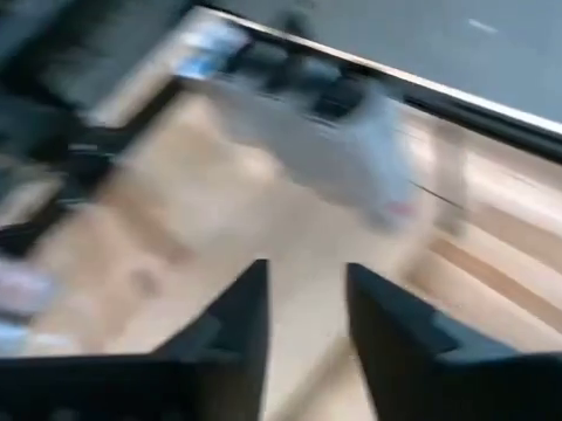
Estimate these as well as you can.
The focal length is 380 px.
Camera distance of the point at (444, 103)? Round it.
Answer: 17 in.
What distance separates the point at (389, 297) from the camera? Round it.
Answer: Estimated at 3 in.
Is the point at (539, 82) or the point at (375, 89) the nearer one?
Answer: The closer one is the point at (375, 89).
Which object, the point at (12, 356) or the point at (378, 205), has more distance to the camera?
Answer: The point at (12, 356) is more distant.
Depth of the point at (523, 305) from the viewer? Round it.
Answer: 13 in.
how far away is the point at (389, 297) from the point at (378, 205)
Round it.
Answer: Around 9 in, point to point.
